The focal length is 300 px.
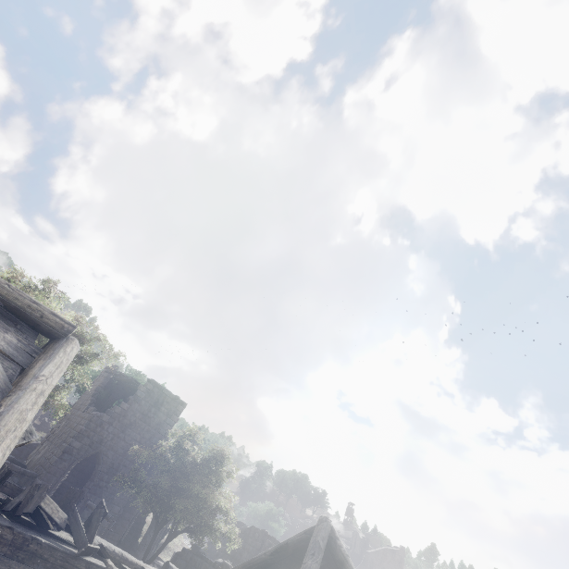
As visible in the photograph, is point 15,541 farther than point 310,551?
No

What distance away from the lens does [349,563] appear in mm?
8197

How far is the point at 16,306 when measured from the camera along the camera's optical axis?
5.29 m

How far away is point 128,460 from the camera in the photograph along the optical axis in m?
22.0

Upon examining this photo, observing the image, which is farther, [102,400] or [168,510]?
[102,400]

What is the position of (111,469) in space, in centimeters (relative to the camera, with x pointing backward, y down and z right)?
(-2114, 1322, -1238)

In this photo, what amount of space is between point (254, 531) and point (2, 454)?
29179 mm

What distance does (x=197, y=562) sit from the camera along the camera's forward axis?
15414 millimetres

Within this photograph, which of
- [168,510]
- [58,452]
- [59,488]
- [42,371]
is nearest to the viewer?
[42,371]

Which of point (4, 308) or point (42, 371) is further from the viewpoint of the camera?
point (4, 308)

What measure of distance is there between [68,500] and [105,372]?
19271 millimetres

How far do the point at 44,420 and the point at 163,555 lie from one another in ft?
95.1

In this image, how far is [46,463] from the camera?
1965 centimetres

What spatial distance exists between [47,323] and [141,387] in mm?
20774

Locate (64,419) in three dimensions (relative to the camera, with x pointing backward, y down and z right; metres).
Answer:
(-23.64, 10.81, -17.60)

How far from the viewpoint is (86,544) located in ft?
22.8

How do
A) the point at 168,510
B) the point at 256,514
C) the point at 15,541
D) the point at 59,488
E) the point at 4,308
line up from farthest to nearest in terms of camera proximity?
the point at 256,514 > the point at 59,488 > the point at 168,510 > the point at 15,541 > the point at 4,308

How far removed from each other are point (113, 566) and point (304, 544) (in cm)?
535

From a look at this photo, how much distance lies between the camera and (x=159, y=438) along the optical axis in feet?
78.4

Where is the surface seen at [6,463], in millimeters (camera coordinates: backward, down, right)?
(-18186, 10969, -17043)

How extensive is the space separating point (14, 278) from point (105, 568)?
29.7 feet

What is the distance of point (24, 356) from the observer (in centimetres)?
471

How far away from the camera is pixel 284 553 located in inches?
373
